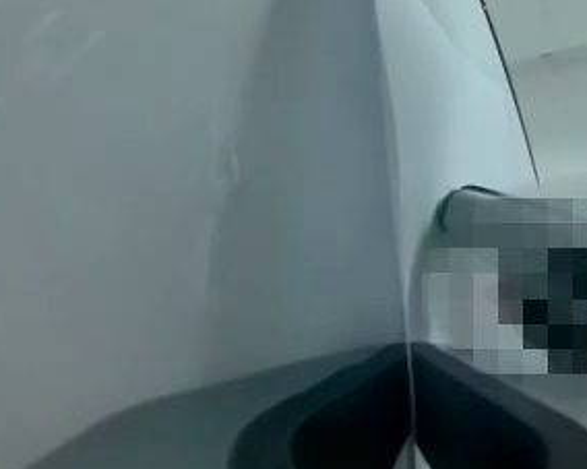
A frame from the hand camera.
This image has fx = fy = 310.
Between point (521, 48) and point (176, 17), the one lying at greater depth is point (521, 48).
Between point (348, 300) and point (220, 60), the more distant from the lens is point (348, 300).
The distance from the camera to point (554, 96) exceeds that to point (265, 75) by 145.2 cm.
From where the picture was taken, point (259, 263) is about 9.9 cm away.
